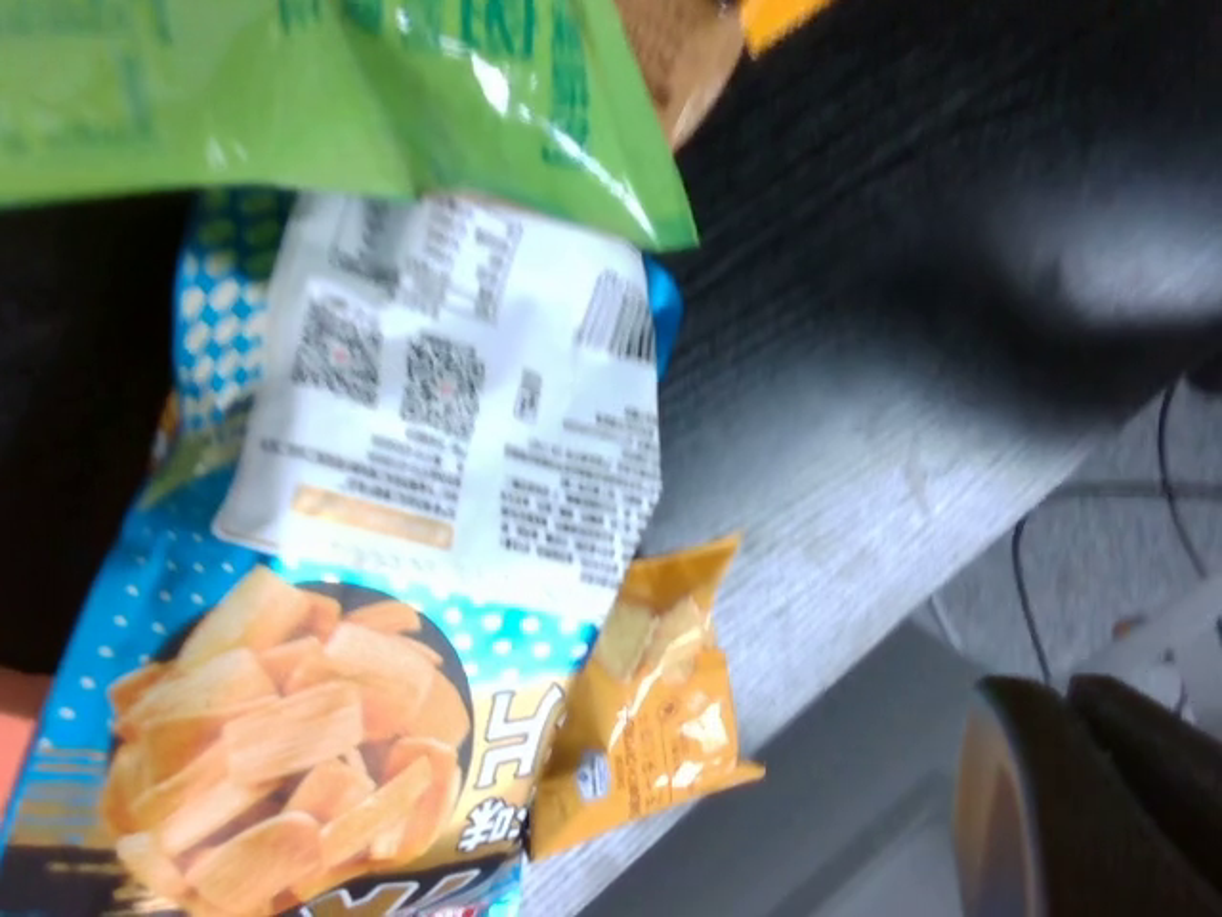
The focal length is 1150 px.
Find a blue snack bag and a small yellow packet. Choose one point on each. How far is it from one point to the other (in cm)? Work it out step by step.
Blue snack bag: at (302, 711), depth ~ 22.6 cm
Small yellow packet: at (646, 744), depth ~ 30.4 cm
Offset in the image plane ~ 7.4 cm
Depth offset = 30.4 - 22.6 = 7.8 cm
Distance = sqrt(offset in the image plane**2 + depth offset**2) = sqrt(7.4**2 + 7.8**2) = 10.8 cm
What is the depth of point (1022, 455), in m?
0.40
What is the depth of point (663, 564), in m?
0.30
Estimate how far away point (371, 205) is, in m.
0.23
